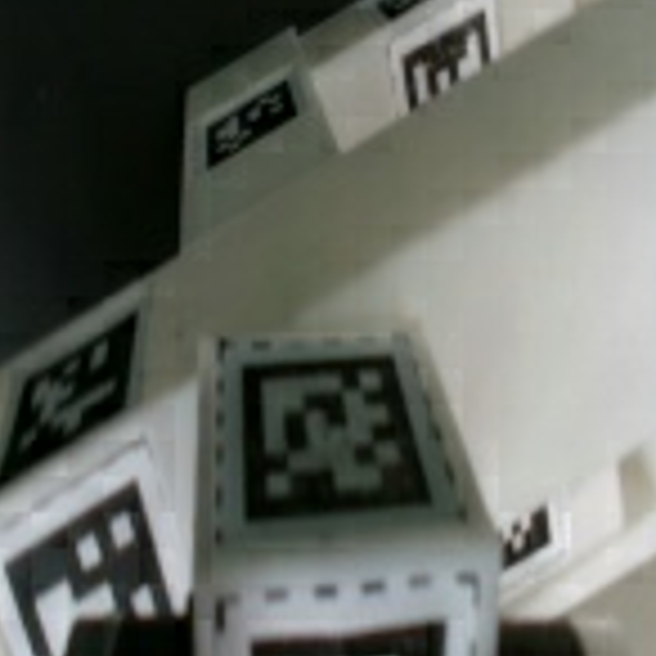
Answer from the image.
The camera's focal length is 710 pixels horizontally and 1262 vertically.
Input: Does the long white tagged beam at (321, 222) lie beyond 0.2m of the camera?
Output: nope
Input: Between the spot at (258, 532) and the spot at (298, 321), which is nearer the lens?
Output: the spot at (258, 532)
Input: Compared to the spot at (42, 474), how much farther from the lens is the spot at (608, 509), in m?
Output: approximately 0.105m
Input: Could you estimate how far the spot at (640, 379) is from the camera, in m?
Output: approximately 0.109m
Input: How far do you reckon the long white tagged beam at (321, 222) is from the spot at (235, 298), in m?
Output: approximately 0.015m
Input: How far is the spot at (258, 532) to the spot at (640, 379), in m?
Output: approximately 0.067m
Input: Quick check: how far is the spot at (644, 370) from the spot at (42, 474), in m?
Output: approximately 0.088m
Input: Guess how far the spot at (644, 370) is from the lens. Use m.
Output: approximately 0.109m
